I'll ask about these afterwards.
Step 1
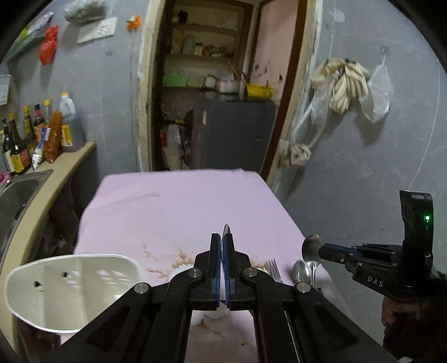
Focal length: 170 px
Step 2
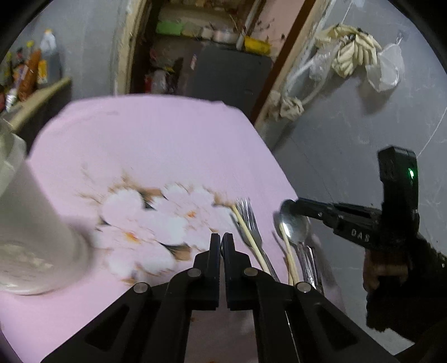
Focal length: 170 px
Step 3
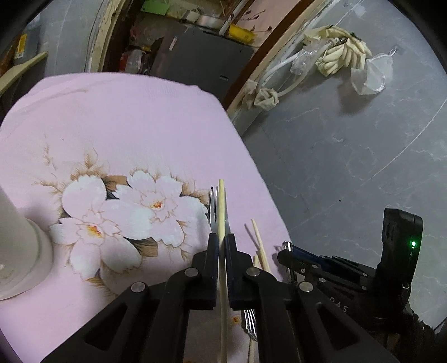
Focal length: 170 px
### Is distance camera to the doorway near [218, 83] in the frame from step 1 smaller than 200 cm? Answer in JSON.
{"estimate": true}

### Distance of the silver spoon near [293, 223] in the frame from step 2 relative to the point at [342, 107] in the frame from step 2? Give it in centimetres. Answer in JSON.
{"estimate_cm": 63.6}

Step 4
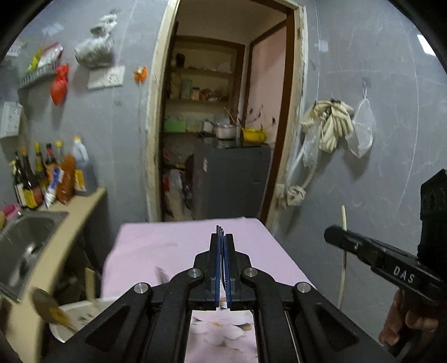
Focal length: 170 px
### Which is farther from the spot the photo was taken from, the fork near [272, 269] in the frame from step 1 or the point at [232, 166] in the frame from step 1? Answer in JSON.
{"estimate": "point at [232, 166] in the frame from step 1"}

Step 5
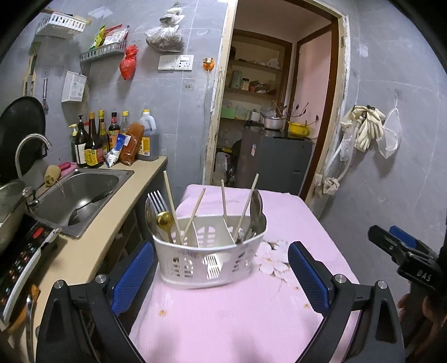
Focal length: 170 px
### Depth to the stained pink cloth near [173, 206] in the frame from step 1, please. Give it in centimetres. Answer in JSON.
{"estimate_cm": 35.5}

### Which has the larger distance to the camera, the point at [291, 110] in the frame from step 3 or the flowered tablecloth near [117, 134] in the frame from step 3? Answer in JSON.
{"estimate": "point at [291, 110] in the frame from step 3"}

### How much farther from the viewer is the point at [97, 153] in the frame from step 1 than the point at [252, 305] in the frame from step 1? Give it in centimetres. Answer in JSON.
{"estimate_cm": 55.2}

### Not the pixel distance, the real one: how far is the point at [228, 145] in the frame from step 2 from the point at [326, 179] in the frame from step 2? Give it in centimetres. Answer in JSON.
{"estimate_cm": 54.8}

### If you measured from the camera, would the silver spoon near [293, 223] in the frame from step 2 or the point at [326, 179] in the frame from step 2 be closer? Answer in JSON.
{"estimate": "silver spoon near [293, 223] in the frame from step 2"}

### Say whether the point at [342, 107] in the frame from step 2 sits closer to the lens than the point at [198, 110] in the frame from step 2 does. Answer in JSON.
{"estimate": false}

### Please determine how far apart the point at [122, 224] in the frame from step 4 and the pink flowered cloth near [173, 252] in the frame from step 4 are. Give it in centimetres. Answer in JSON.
{"estimate_cm": 54.4}

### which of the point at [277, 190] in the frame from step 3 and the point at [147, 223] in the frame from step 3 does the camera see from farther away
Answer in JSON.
{"estimate": "point at [277, 190] in the frame from step 3"}

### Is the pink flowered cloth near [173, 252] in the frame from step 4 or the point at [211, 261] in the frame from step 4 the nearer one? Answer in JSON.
{"estimate": "point at [211, 261] in the frame from step 4"}

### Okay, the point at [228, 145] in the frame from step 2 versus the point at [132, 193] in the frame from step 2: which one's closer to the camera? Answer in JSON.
{"estimate": "point at [132, 193] in the frame from step 2"}

